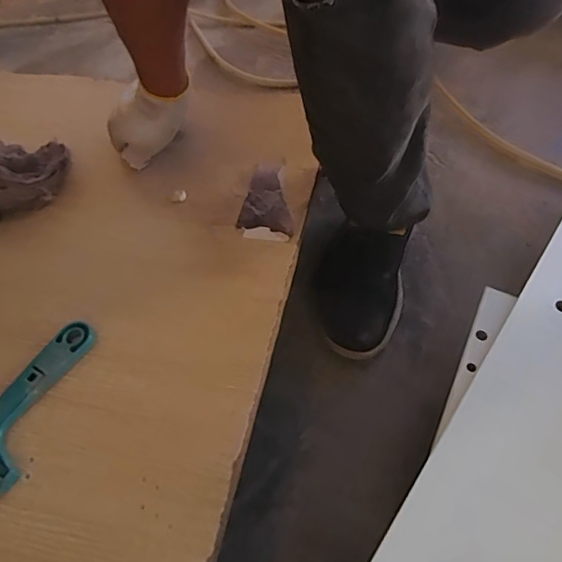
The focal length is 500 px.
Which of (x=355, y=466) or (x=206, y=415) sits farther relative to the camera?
(x=355, y=466)

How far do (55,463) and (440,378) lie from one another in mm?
378

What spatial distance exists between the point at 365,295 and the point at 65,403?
30.9cm

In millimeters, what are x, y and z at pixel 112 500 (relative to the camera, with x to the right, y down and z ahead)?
(-126, 161, 406)

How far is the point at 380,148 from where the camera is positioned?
0.450 m

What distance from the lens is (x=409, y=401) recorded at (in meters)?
0.545

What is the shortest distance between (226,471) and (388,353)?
0.237 m

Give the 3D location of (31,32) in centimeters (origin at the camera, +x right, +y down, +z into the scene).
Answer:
(-54.0, -54.3, 103.1)

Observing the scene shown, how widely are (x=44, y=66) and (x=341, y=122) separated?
0.840 m

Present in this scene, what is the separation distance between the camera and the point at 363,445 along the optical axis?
0.527m

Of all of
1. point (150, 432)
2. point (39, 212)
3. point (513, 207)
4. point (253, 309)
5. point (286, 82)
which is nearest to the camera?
point (150, 432)

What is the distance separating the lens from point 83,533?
1.295 feet

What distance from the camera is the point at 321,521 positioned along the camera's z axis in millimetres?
493

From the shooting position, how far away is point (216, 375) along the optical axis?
45.4cm

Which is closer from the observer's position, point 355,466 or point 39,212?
point 355,466

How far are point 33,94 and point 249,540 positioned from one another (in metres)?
0.649

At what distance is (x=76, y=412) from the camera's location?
0.443m

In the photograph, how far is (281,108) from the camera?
0.898m

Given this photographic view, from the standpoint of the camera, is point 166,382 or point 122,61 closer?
point 166,382

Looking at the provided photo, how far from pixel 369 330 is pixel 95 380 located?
0.280 metres

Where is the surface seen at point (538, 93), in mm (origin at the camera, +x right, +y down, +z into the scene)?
(476, -346, 853)

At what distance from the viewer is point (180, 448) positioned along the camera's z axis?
0.424 m

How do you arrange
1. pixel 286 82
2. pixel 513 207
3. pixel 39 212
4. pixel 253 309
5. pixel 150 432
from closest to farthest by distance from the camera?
pixel 150 432 < pixel 253 309 < pixel 39 212 < pixel 513 207 < pixel 286 82
